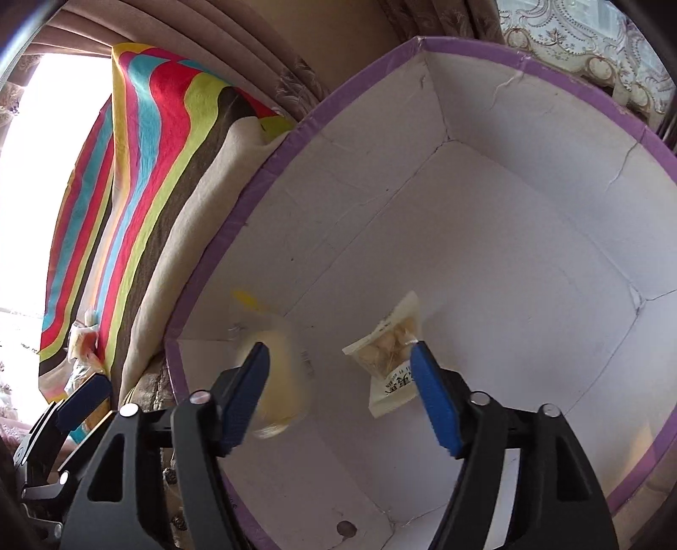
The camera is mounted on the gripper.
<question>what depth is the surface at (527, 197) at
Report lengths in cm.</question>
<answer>16.5cm.</answer>
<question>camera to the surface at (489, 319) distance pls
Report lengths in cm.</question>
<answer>16.2cm.</answer>
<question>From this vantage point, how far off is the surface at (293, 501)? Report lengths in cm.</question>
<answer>13.9cm.</answer>
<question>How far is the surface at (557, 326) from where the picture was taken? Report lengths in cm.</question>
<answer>13.6cm.</answer>
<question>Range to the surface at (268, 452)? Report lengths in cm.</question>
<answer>16.7cm.</answer>
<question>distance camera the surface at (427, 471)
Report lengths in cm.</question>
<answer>15.7cm.</answer>
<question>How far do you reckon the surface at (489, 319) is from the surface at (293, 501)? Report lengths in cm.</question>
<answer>19.7cm.</answer>
